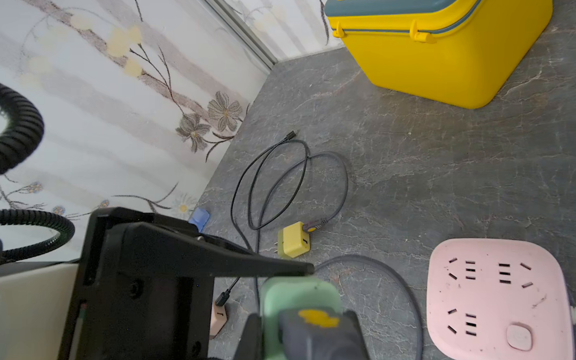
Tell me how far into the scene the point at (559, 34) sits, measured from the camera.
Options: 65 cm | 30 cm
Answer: 30 cm
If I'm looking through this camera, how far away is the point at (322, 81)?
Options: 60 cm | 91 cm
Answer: 60 cm
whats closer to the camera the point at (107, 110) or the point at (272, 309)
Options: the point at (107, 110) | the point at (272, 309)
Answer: the point at (272, 309)
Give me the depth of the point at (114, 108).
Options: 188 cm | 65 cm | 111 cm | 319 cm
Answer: 65 cm
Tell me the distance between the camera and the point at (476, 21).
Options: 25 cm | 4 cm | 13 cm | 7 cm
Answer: 25 cm
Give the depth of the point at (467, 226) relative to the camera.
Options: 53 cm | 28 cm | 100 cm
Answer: 28 cm
